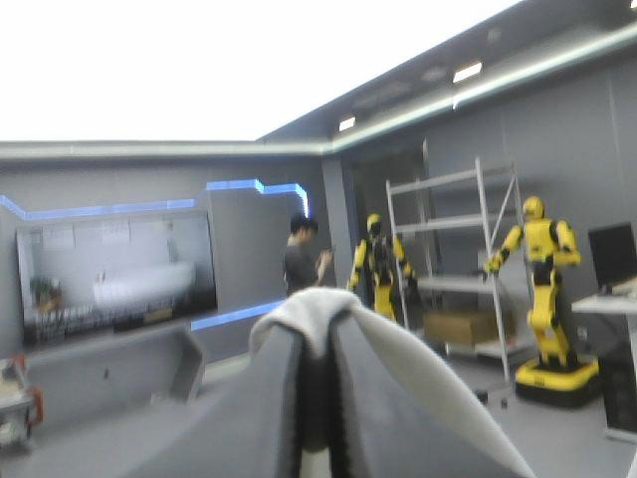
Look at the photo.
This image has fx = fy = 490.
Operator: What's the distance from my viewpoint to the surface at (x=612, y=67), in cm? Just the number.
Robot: 417.7
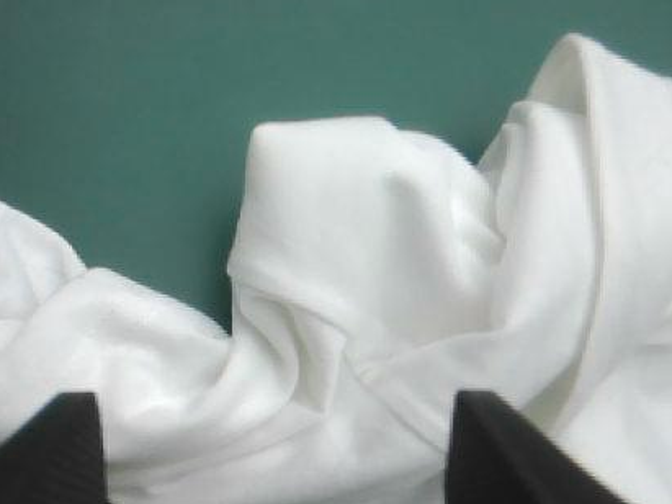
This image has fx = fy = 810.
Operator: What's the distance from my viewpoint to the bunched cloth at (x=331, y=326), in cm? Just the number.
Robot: 19.3
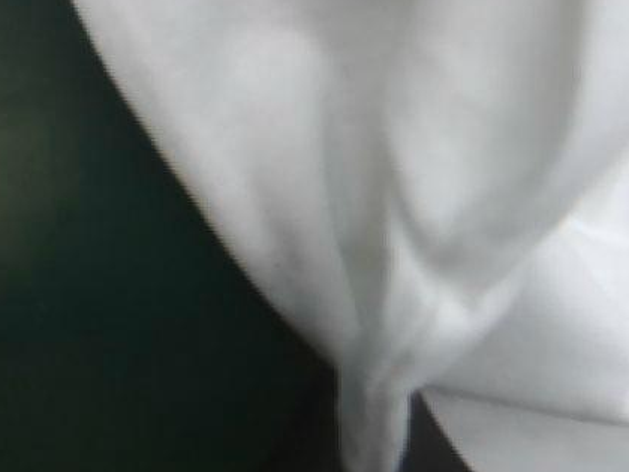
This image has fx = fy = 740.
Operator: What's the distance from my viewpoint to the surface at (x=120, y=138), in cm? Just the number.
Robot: 10.0
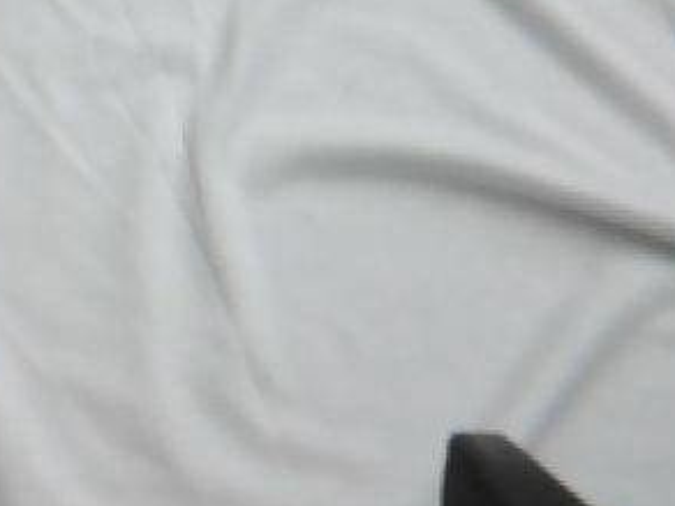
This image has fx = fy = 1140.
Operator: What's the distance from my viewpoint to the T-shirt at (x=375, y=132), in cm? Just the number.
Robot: 46.9
